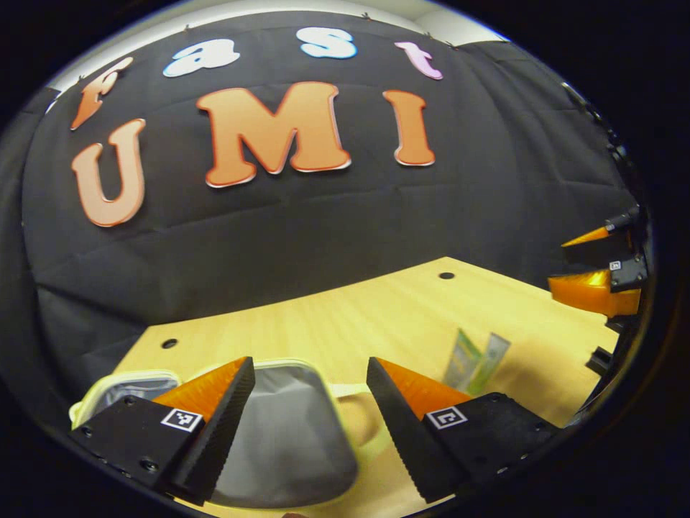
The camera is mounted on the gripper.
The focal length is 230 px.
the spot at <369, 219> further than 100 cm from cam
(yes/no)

no

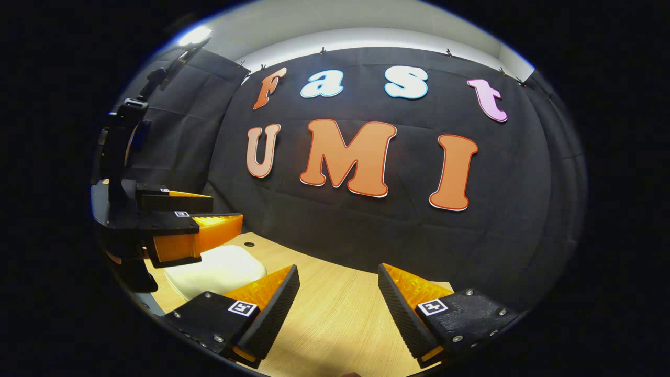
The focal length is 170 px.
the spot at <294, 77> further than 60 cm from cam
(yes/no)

yes

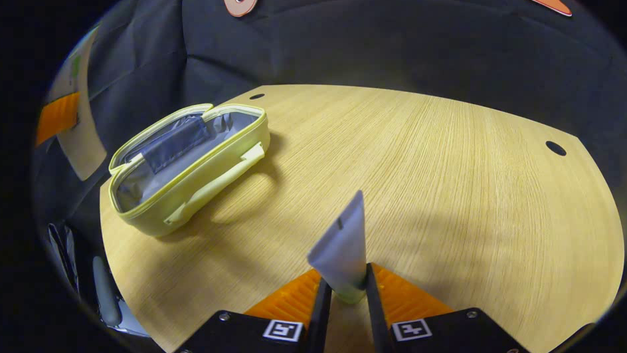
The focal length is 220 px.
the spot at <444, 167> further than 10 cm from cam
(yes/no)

yes

